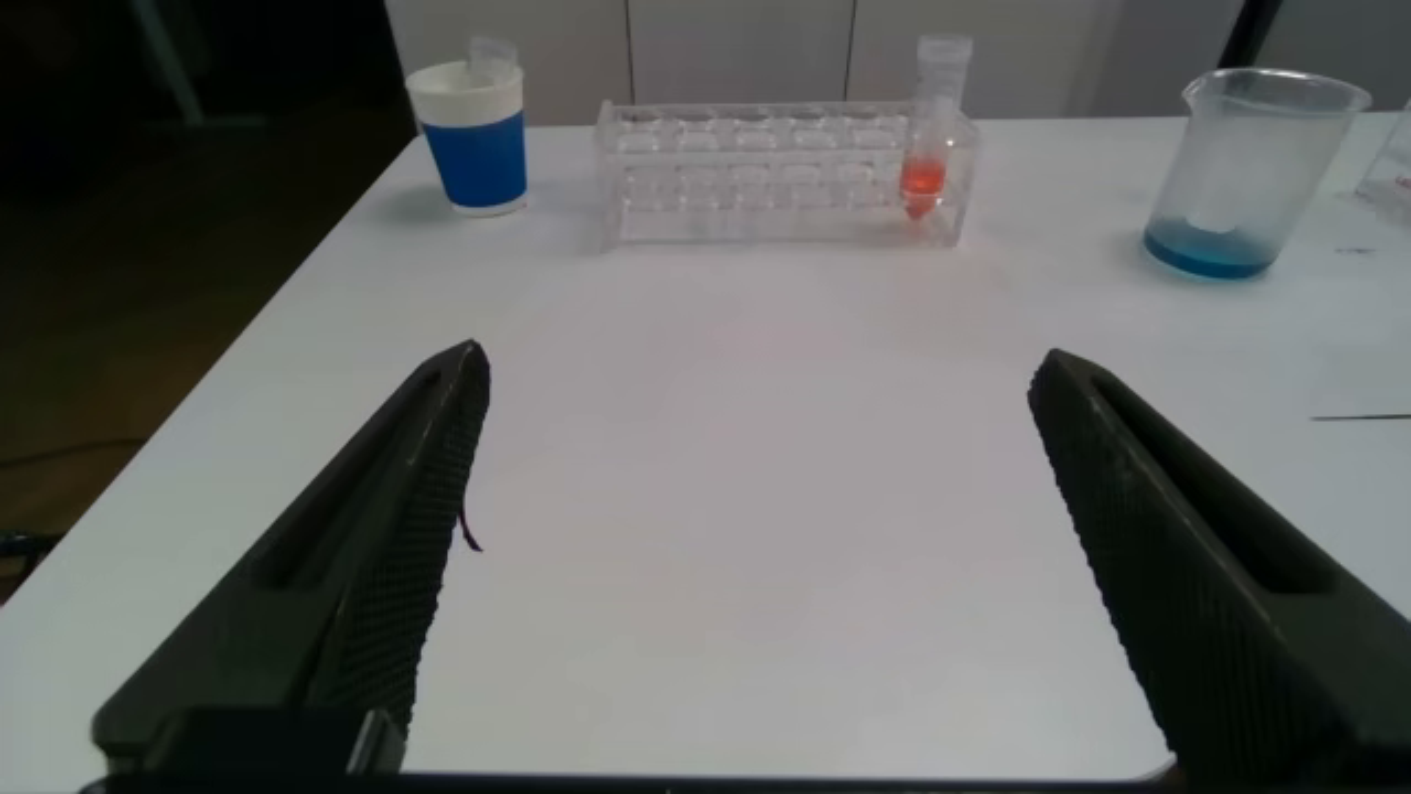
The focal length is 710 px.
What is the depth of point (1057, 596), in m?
0.27
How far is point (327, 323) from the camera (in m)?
0.41
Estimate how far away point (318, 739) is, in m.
0.06
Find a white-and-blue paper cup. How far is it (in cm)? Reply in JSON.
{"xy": [468, 113], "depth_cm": 46.6}
